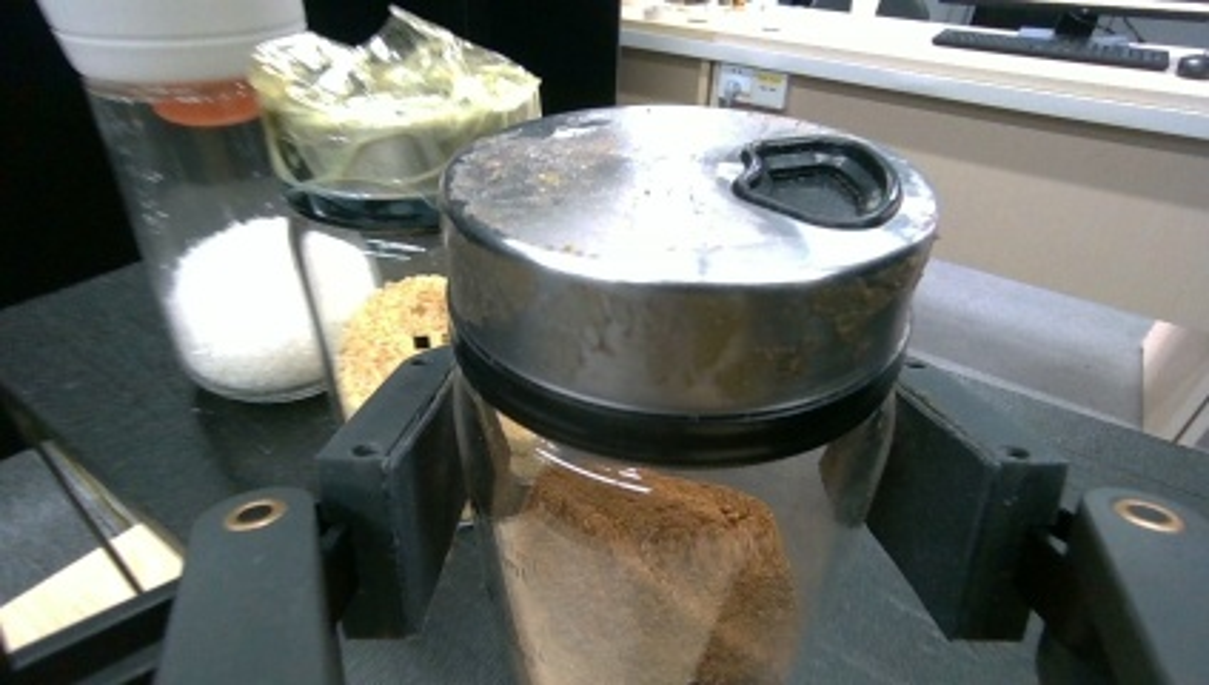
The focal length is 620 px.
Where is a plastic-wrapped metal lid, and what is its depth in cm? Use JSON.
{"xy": [691, 244], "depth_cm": 4.5}
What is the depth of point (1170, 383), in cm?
142.0
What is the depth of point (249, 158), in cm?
16.6
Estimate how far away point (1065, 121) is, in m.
1.179
